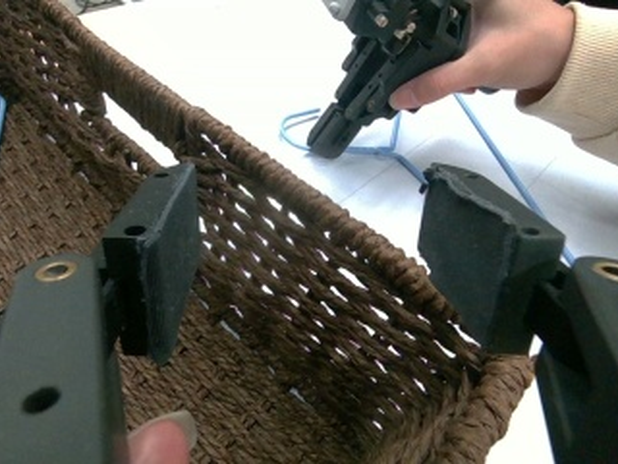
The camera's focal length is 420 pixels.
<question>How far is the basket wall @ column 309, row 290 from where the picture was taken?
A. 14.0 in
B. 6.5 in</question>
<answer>B</answer>
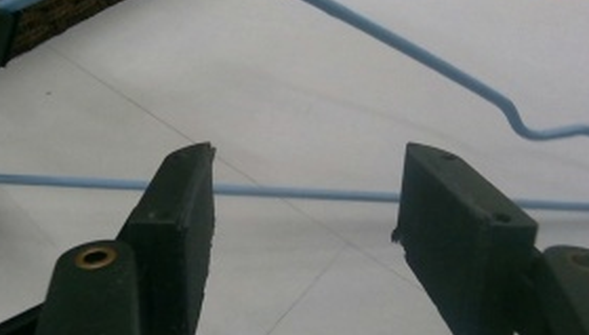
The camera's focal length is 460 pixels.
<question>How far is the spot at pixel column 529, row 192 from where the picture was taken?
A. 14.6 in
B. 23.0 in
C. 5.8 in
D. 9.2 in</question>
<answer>D</answer>
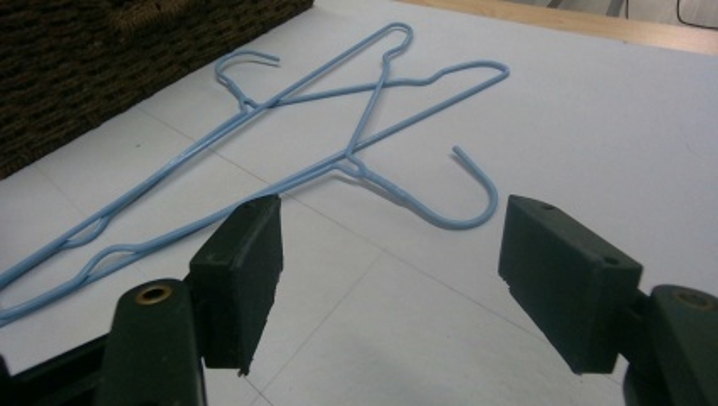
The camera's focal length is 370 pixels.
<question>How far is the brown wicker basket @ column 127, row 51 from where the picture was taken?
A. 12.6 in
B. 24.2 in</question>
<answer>A</answer>
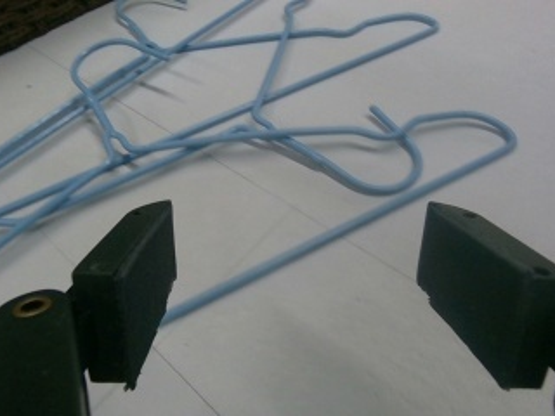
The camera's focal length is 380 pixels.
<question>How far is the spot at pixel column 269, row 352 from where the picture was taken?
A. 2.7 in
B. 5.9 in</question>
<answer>B</answer>
